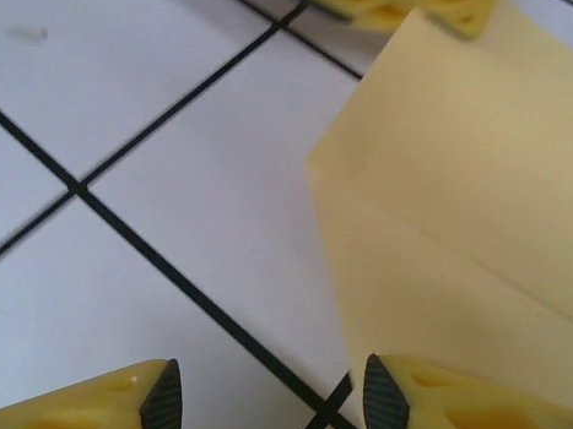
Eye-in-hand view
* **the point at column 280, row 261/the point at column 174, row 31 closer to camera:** The point at column 280, row 261.
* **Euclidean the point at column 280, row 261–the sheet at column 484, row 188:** 66 mm.
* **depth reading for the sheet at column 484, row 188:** 150 mm.
